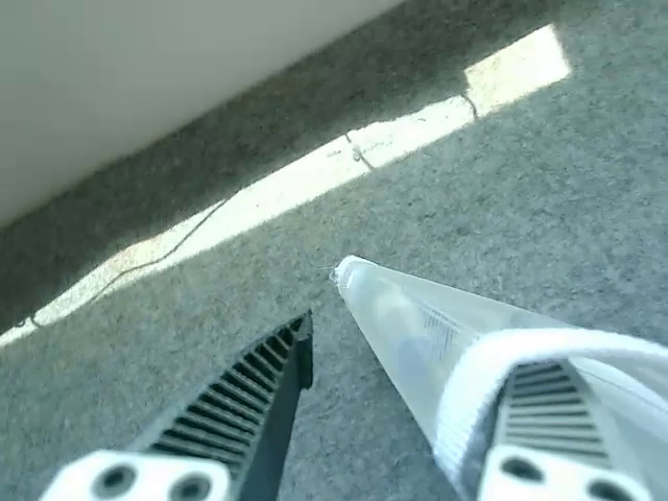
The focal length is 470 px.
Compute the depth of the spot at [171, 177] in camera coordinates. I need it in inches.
17.2 inches
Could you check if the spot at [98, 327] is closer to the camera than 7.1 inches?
no
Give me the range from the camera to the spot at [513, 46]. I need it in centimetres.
38.7 centimetres
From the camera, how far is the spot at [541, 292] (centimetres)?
30.6 centimetres
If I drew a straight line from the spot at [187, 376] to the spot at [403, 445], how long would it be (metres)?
0.166 metres
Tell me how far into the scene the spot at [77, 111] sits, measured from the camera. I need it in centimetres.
41.3 centimetres
